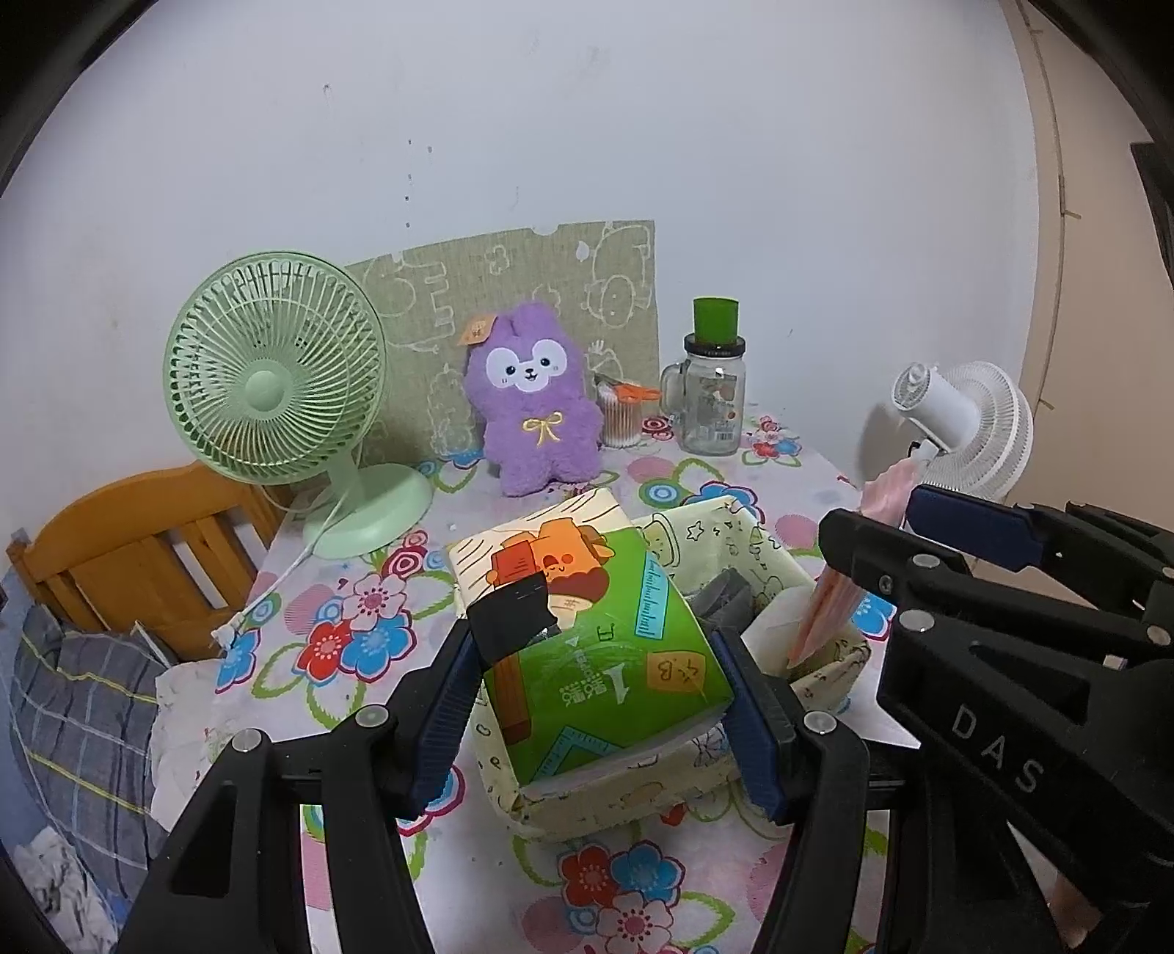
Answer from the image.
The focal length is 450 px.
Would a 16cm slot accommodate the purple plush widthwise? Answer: yes
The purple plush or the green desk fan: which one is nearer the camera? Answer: green desk fan
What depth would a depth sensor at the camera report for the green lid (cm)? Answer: 44.9
